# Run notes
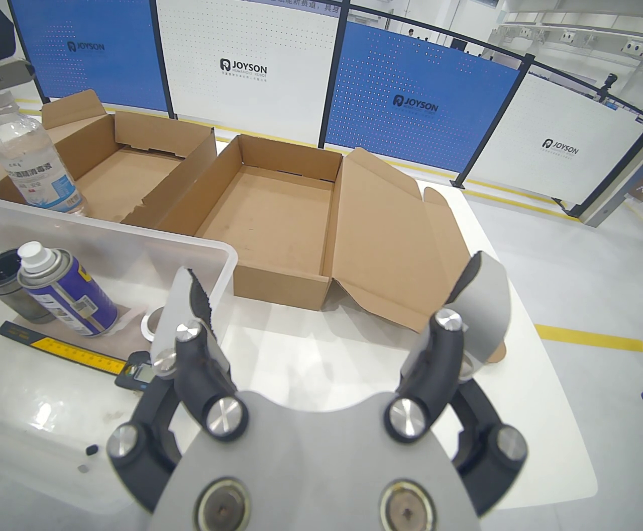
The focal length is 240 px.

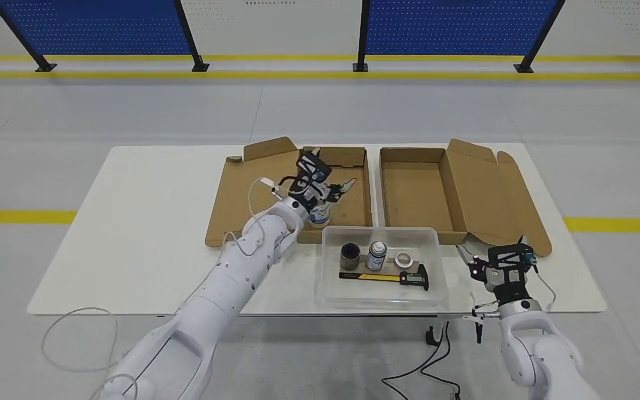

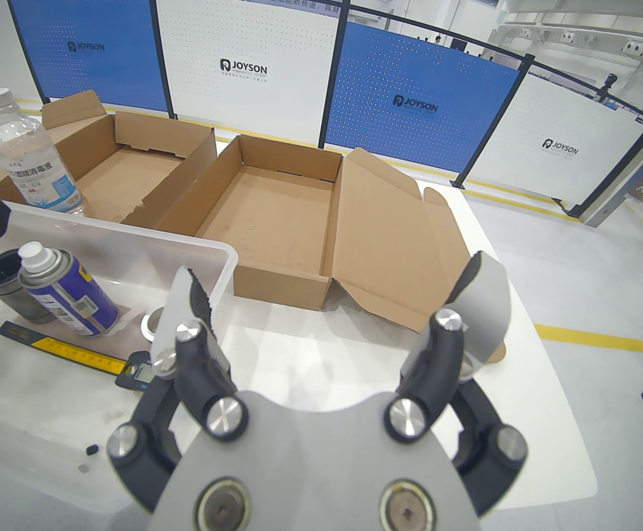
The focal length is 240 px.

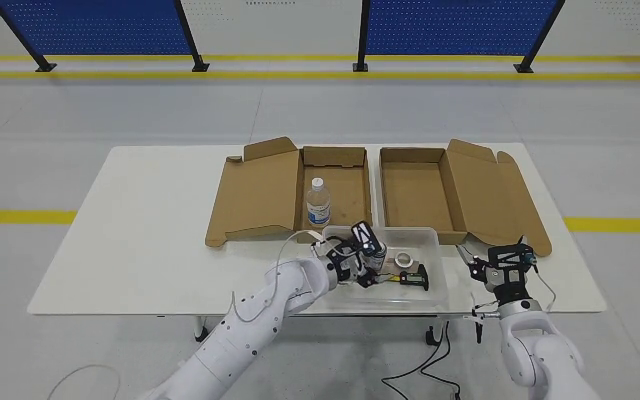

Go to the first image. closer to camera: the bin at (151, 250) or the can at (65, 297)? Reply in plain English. The nearer one is the can.
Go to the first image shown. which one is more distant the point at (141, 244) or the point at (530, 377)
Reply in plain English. Looks like the point at (530, 377).
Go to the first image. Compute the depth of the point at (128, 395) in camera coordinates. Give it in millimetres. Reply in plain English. I'd estimate 215 mm.
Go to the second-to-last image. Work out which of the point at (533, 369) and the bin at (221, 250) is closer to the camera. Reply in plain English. That's the bin at (221, 250).
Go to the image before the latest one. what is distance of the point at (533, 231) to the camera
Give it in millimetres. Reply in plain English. 2017 mm or so.
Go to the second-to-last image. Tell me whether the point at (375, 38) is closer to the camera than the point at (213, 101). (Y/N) Y
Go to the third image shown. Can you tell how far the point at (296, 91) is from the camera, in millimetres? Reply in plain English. Approximately 2051 mm.
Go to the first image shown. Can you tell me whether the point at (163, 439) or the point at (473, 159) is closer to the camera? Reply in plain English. The point at (163, 439) is nearer the lens.
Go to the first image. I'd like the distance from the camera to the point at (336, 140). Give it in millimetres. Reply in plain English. 2323 mm.
